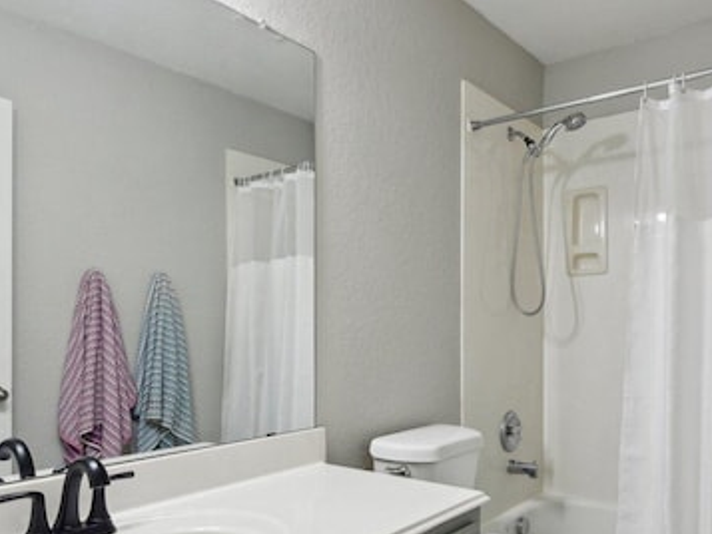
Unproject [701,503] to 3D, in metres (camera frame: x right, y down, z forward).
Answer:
(1.07, 0.73, 1.73)

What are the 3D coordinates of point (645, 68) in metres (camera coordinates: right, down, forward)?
(1.19, -0.81, 2.48)

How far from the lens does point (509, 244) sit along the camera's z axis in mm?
2457

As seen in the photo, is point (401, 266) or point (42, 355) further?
point (401, 266)

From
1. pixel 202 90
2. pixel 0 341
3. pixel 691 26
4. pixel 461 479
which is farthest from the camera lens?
pixel 691 26

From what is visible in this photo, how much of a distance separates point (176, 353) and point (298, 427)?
1.27 feet

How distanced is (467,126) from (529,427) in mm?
1257

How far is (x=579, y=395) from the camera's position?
8.19 ft

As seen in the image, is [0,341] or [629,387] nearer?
[0,341]

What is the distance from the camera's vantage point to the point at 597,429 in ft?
7.98

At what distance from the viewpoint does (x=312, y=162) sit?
168 centimetres

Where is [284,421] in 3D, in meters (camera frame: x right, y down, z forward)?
(-0.18, 0.40, 1.56)

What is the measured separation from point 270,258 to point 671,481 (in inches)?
55.7

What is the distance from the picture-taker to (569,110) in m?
2.64

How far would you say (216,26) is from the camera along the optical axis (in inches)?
59.4

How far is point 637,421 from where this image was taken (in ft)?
6.26

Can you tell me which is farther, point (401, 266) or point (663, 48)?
point (663, 48)

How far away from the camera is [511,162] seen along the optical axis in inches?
98.5

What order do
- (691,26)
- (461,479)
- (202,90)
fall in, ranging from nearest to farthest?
1. (202,90)
2. (461,479)
3. (691,26)

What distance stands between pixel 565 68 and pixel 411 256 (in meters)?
1.37

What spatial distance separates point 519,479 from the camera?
2388 mm

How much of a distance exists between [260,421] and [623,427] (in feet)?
4.01

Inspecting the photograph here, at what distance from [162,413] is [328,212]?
0.68 metres
